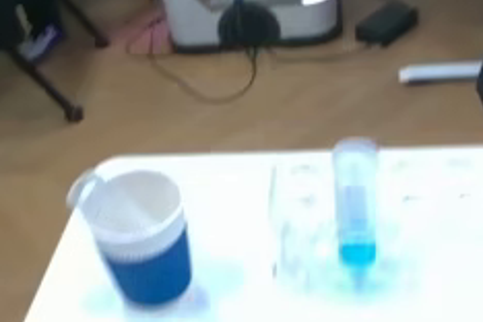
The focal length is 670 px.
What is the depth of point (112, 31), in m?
2.550
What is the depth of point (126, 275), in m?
0.487
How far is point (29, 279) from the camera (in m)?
1.550
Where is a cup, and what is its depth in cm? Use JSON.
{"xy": [129, 205], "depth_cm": 50.5}
